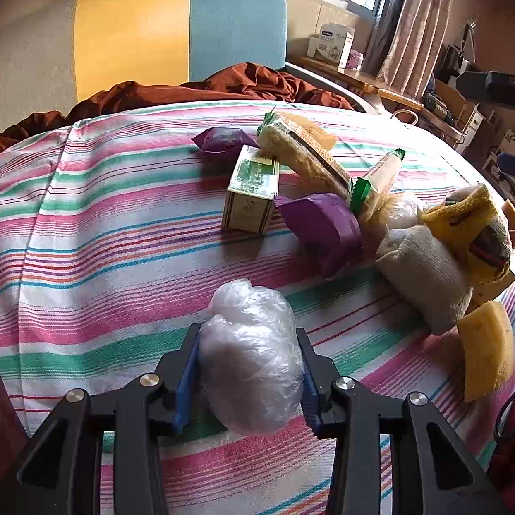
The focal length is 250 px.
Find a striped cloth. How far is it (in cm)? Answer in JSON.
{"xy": [104, 250], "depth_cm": 14.4}
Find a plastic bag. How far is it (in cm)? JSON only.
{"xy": [251, 360], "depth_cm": 8.3}
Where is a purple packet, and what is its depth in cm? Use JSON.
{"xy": [320, 221], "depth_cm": 13.9}
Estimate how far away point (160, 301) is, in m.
0.129
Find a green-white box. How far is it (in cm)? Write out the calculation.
Position in the image: (253, 183)
Edge pixels: (228, 184), (274, 197)
Size in the image = √((274 - 228)² + (197 - 184)²) = 48 px
True size ≈ 2.8 cm
Depth = focal length · true size / size in the image = 250 · 2.8 / 48 = 14.6 cm
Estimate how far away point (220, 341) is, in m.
0.090
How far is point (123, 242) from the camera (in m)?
0.148
